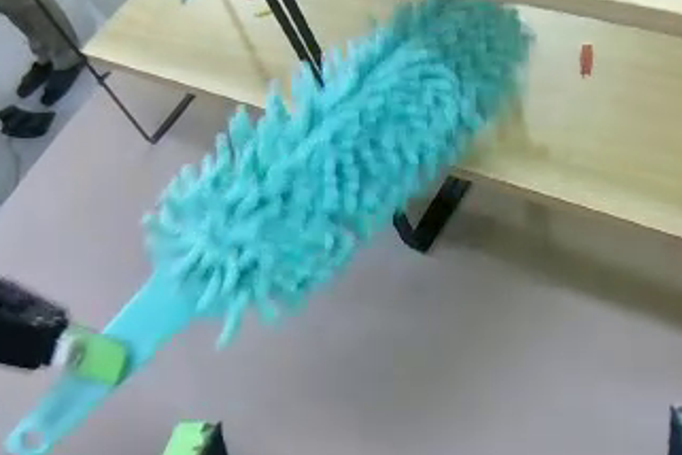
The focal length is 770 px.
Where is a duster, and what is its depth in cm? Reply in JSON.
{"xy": [345, 143], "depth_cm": 43.7}
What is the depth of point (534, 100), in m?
0.550
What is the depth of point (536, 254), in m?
0.666
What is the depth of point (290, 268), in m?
0.432
